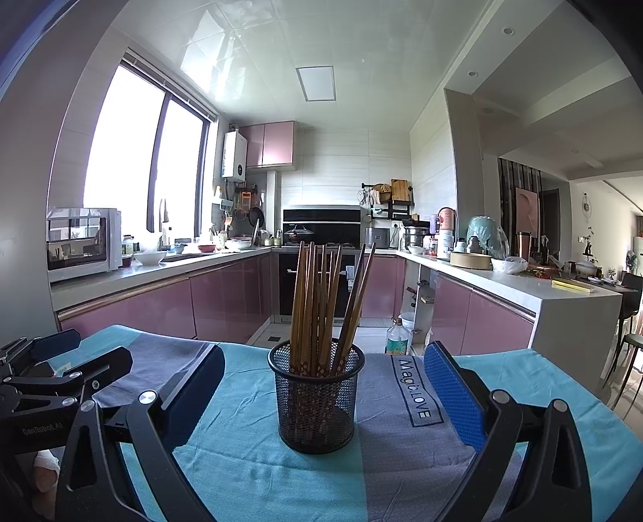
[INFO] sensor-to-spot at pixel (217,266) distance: 137 centimetres
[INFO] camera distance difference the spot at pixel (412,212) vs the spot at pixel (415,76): 132 centimetres
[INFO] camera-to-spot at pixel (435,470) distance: 16 centimetres
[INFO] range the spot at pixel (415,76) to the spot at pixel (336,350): 222 centimetres
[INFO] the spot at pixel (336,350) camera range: 24 centimetres
